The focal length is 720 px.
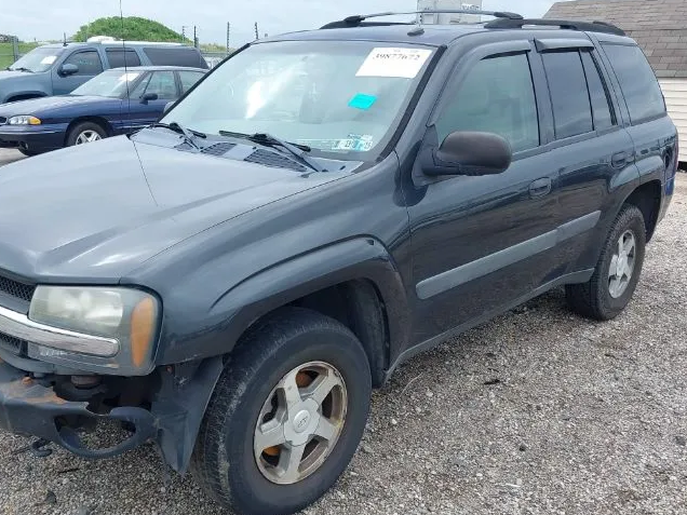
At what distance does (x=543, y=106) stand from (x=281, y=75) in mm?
1384

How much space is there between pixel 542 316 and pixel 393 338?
2.23 m

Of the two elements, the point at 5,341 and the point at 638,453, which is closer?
the point at 5,341

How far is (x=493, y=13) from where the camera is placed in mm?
4438

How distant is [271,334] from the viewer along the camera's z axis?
98.9 inches

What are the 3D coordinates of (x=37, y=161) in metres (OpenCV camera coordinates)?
(-1.46, -0.46, 3.37)

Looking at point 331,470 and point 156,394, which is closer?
point 156,394

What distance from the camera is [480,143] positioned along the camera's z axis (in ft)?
9.59

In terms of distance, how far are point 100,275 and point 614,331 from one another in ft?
11.9

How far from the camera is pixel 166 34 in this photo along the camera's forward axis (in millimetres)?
32993

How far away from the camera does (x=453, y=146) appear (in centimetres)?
298

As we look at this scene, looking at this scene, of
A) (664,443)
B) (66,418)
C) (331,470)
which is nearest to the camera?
(66,418)

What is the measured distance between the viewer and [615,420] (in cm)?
364

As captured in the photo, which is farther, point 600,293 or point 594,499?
point 600,293

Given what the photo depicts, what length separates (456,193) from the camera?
321 cm

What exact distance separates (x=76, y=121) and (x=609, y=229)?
7613 mm

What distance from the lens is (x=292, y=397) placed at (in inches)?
103

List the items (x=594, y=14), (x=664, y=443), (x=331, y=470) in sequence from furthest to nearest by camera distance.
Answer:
(x=594, y=14), (x=664, y=443), (x=331, y=470)

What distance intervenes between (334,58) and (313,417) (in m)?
1.78

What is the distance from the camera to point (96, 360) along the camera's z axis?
86.4 inches

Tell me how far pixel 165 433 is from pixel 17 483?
0.97 meters

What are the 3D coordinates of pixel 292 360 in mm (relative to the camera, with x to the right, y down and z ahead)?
(-182, 363, 2537)

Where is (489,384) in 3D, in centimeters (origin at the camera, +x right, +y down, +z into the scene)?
(79, 69, 395)
